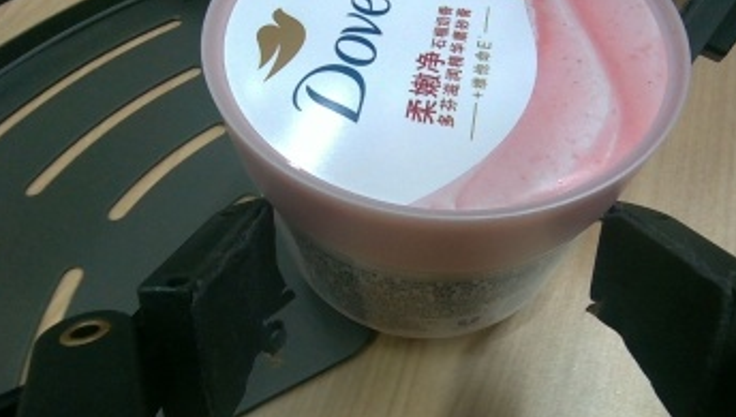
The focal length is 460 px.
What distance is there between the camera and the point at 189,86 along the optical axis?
21.2cm

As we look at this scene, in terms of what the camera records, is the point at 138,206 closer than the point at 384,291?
No

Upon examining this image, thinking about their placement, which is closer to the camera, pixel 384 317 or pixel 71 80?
pixel 384 317

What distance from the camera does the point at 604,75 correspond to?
0.074 metres

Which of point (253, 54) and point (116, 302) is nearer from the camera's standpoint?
point (253, 54)

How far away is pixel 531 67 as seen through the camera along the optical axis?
75mm

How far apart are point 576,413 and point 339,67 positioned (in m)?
0.115

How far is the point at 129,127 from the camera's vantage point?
20.3 centimetres

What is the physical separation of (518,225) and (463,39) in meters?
0.034

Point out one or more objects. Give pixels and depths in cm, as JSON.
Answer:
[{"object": "tub", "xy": [441, 140], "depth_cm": 7.0}]

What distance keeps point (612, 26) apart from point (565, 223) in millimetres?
37

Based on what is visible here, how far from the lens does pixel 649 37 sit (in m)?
0.077

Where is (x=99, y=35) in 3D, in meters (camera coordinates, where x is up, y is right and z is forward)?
(0.086, -0.133, 0.237)

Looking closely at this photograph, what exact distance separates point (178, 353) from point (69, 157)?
169mm

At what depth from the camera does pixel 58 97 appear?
217 millimetres

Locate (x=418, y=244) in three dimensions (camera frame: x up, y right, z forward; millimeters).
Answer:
(-6, 8, 70)

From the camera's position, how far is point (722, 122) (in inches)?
6.84

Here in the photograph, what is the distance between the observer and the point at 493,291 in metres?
0.089
